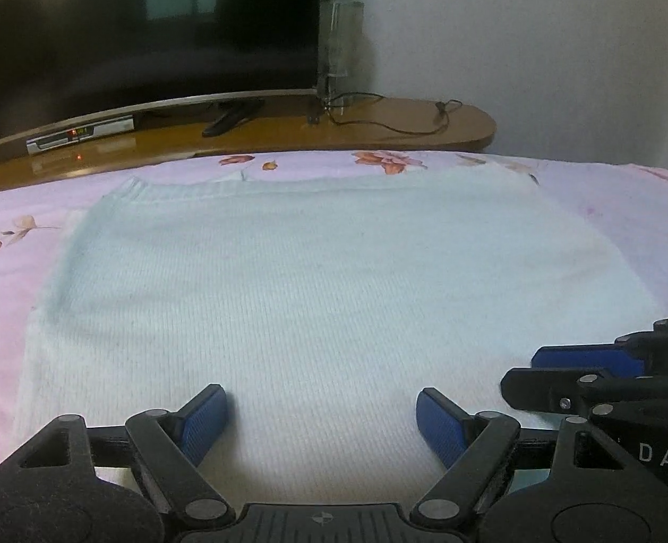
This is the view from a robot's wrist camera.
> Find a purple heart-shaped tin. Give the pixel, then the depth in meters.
I can't tell, because I don't see any purple heart-shaped tin.
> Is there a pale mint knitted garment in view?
yep
